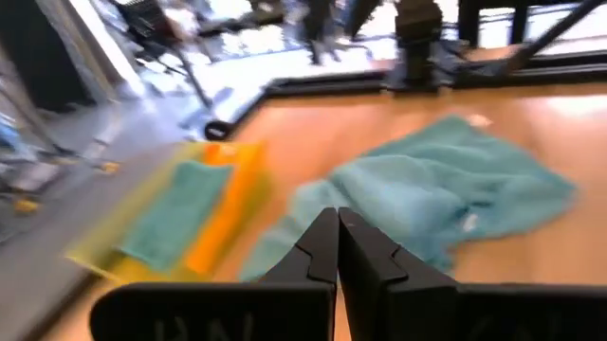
what is distance of the yellow bin near 142,256 to the camera
[millimetres] Return JSON. -> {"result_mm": 397}
depth check: the towel near 446,189 beyond the spot at 235,62? Return JSON. -> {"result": false}
The yellow bin near 142,256 to the spot at 575,252, how far? [millimetres] Return JSON. -> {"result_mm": 484}
Depth of the spot at 575,252 from the viewer? [millimetres] Return JSON. -> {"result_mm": 291}
